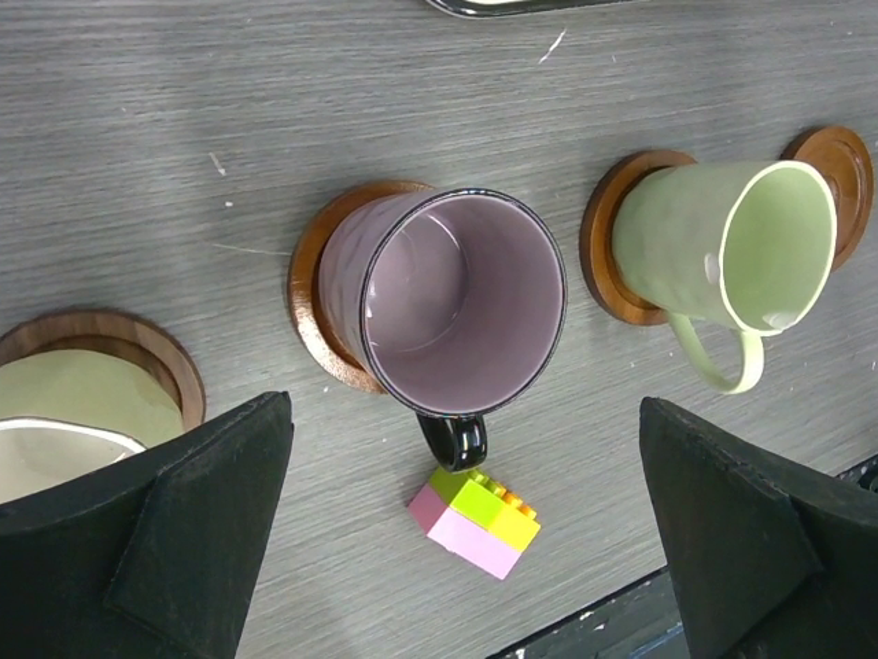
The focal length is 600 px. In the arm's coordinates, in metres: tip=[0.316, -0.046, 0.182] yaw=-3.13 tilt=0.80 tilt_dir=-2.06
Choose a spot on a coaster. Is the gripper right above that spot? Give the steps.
Coaster: at (305, 288)
Where the gripper would land: (374, 347)
Error right in the picture ≈ -0.009 m
Error up in the picture ≈ 0.013 m
Picture right, in the arm's axes = (cos(yaw), sin(yaw)) = (cos(-3.13), sin(-3.13)) = (-1.000, -0.012)
Picture up, in the arm's axes = (-sin(yaw), cos(yaw)) = (0.012, -1.000)
Move = error right * picture right + error up * picture up = -0.009 * (-1.000, -0.012) + 0.013 * (0.012, -1.000) = (0.009, -0.013) m
Goal = tip + move = (0.316, -0.046) + (0.009, -0.013) = (0.325, -0.059) m
Distance to move = sqrt(0.009^2 + (-0.013)^2) = 0.016 m
Lined up (within 0.02 m)? 0.016 < 0.02, so yes
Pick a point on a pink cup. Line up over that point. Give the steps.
Pink cup: at (442, 275)
Where the gripper would land: (374, 347)
Error right in the picture ≈ 0.061 m
Error up in the picture ≈ 0.016 m
Picture right, in the arm's axes = (cos(yaw), sin(yaw)) = (cos(-3.13), sin(-3.13)) = (-1.000, -0.012)
Picture up, in the arm's axes = (-sin(yaw), cos(yaw)) = (0.012, -1.000)
Move = error right * picture right + error up * picture up = 0.061 * (-1.000, -0.012) + 0.016 * (0.012, -1.000) = (-0.061, -0.017) m
Goal = tip + move = (0.316, -0.046) + (-0.061, -0.017) = (0.255, -0.063) m
Distance to move = sqrt((-0.061)^2 + (-0.017)^2) = 0.063 m
Lined up before moving (within 0.02 m)? 0.063 >= 0.02, so no
